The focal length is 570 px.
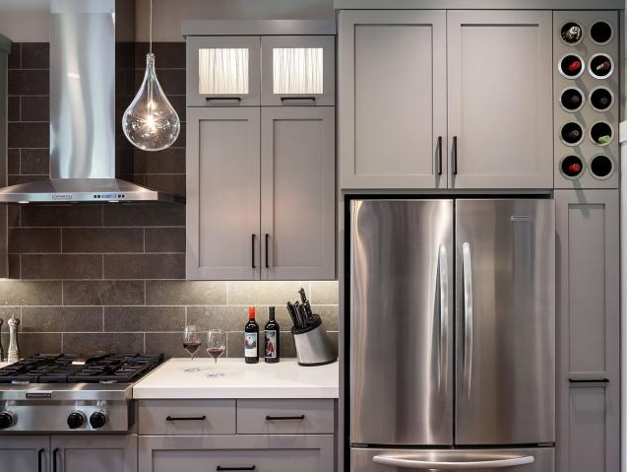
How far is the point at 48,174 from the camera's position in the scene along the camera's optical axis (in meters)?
3.09

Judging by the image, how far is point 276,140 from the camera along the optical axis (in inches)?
108

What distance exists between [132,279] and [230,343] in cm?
63

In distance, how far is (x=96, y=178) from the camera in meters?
2.76

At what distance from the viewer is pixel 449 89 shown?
7.87ft

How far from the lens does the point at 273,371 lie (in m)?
2.76

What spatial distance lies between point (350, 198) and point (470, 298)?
0.68 metres

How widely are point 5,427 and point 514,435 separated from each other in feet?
6.93

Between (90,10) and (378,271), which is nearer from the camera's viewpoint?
(378,271)

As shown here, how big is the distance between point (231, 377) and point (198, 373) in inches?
7.4

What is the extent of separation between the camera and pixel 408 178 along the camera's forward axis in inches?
94.9

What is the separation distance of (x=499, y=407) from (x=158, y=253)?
1.86 meters

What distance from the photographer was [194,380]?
8.49 feet

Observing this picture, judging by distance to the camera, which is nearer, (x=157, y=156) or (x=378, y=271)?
(x=378, y=271)

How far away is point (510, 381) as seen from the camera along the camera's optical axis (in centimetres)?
235

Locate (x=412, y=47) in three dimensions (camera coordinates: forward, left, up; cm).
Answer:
(241, -42, 80)

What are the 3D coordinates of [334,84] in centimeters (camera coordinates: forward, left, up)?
(273, -10, 73)

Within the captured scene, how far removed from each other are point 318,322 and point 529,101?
1429mm

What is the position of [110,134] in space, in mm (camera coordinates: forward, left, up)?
(2759, 971, 487)

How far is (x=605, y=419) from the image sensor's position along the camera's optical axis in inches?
94.9

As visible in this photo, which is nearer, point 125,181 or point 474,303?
point 474,303
